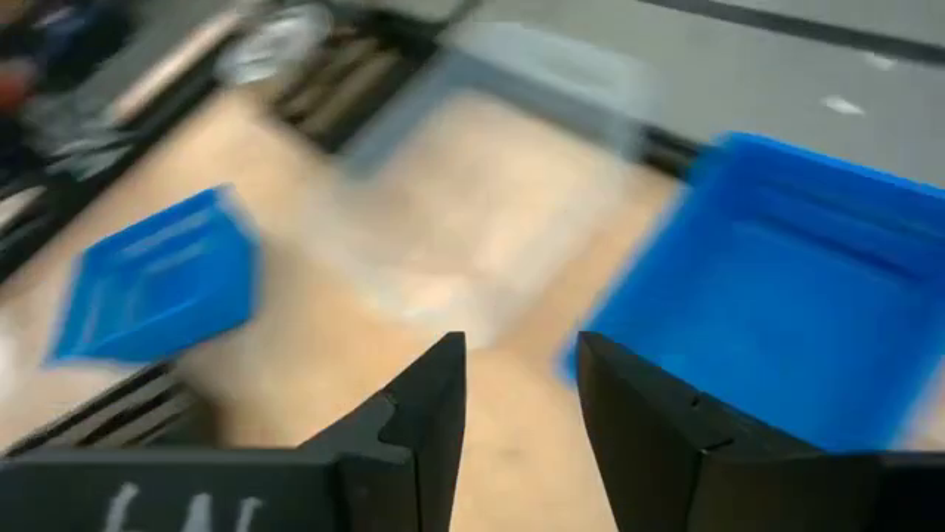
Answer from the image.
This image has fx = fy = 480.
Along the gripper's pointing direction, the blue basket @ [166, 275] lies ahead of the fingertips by 0.314 m.
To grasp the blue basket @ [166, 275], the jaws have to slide left.
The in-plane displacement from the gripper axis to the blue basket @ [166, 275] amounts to 0.297 m left and 0.105 m down.
